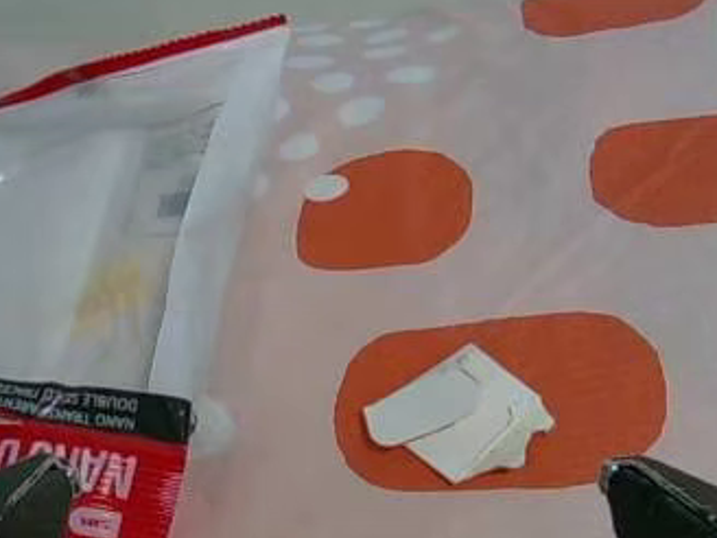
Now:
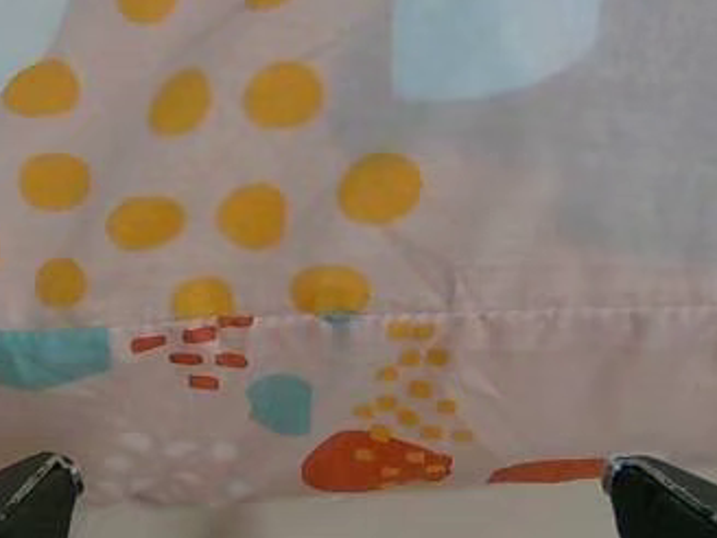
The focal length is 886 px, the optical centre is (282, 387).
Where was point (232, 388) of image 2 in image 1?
out of view
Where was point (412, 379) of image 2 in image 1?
out of view
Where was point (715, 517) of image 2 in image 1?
on the gripper
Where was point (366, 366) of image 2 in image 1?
out of view
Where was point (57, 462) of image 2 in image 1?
on the gripper
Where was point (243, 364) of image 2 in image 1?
out of view
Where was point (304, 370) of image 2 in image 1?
out of view
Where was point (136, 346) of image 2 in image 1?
out of view
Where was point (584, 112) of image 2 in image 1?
out of view
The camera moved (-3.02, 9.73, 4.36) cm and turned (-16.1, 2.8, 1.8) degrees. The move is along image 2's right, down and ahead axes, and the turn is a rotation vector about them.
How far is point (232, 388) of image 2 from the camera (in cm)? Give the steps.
In image 1: out of view, so can't triangulate
Depth ≈ 21.2 cm
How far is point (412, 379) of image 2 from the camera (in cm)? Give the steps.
In image 1: out of view, so can't triangulate
Depth ≈ 20.1 cm
